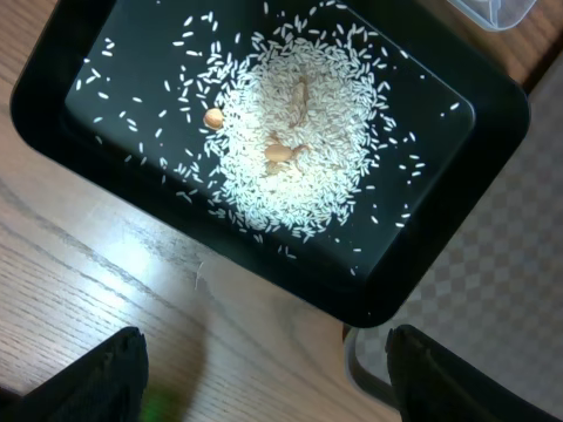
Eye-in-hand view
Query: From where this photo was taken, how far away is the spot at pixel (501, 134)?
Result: Depth: 26.2 cm.
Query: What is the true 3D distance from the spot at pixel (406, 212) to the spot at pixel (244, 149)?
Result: Around 13.1 cm, point to point.
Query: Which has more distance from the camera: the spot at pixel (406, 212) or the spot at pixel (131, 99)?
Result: The spot at pixel (406, 212), it's more distant.
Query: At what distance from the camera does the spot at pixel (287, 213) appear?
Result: Estimated at 27.7 cm.
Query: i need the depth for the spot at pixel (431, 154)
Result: Around 28.4 cm.
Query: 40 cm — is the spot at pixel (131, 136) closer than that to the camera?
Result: Yep
